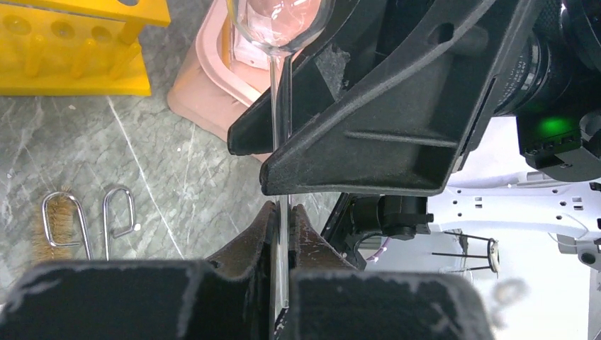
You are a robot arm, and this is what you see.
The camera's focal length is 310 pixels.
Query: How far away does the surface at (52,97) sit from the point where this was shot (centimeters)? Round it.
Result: The depth is 28 centimeters.
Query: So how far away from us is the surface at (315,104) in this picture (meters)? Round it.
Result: Roughly 0.14 meters from the viewpoint.
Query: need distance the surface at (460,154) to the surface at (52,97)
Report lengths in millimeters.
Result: Around 339 millimeters.
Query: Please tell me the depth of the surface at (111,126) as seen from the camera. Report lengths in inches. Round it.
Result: Roughly 12 inches.
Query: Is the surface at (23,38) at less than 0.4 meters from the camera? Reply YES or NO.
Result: YES
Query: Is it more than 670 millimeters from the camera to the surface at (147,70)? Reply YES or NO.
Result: NO
